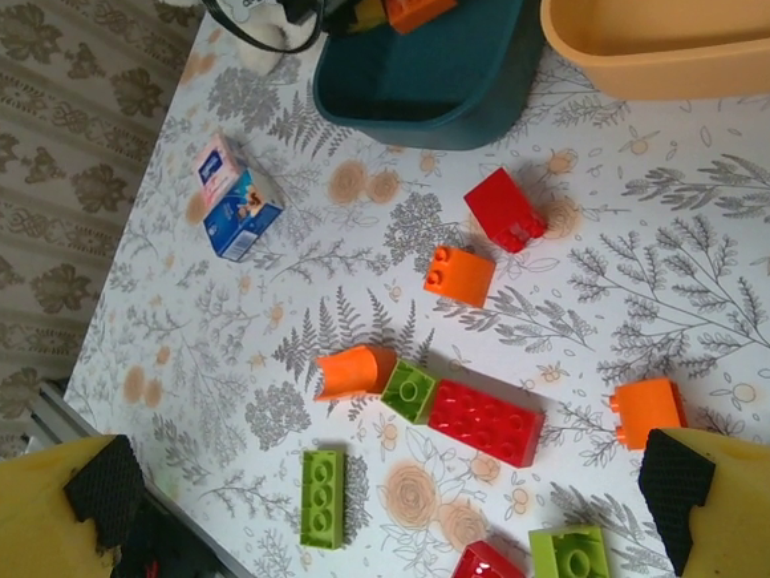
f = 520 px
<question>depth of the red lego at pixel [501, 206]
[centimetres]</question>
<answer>Roughly 32.2 centimetres.</answer>
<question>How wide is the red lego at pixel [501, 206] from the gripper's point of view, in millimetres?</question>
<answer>Roughly 30 millimetres.</answer>
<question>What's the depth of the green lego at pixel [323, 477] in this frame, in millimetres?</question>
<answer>Roughly 375 millimetres.</answer>
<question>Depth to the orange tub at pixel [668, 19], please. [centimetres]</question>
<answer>Roughly 31.8 centimetres.</answer>
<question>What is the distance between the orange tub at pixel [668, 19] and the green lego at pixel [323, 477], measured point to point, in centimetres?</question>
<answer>Roughly 38.2 centimetres.</answer>
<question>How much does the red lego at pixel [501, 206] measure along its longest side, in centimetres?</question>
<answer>Roughly 4.8 centimetres.</answer>
